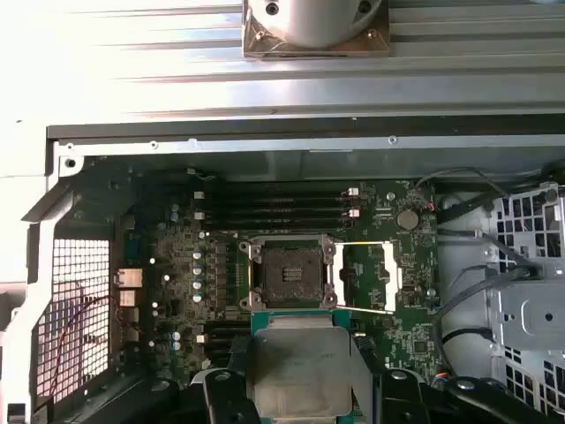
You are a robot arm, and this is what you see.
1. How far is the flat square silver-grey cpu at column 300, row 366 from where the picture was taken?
15.4 cm.
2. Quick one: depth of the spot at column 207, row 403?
9.4 cm.
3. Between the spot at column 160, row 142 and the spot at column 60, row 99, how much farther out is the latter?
17.9 cm.
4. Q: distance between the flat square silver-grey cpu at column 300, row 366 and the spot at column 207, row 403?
6.8 cm.
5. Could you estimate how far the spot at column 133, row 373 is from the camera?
32.1 cm.
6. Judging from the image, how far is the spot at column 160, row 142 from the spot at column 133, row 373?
23.1 cm.
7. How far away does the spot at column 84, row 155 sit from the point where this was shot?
20.7 cm.
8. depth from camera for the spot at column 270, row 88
38.0 cm.
